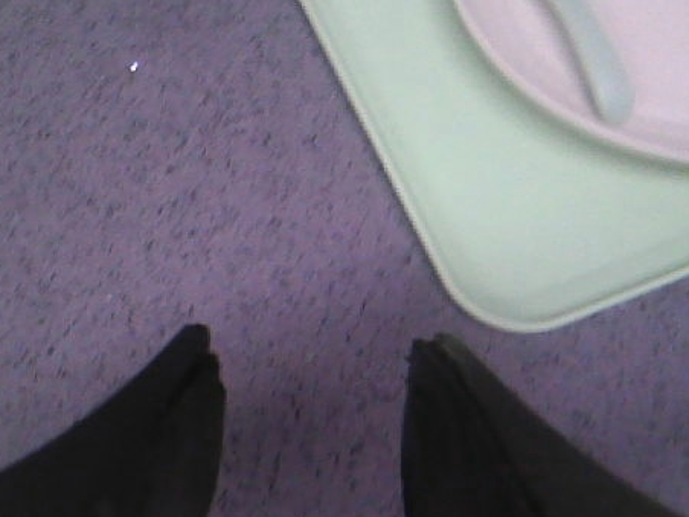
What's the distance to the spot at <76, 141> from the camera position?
338 millimetres
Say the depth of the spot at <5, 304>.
310 millimetres
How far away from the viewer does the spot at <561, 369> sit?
303 millimetres
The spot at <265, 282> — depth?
314 millimetres
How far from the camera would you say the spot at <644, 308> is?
313 millimetres
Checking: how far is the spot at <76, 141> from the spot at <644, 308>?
257 millimetres
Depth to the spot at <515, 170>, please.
332 millimetres
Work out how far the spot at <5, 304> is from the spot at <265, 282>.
108 millimetres
